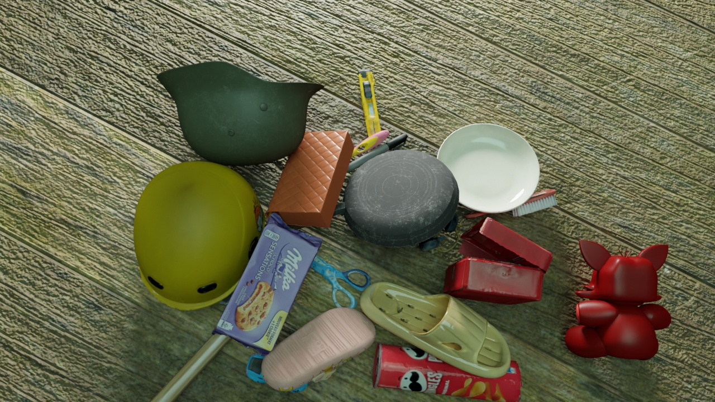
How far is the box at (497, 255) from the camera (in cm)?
83.4
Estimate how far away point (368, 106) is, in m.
0.96
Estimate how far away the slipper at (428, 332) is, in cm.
83.0
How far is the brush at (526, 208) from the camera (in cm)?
92.5
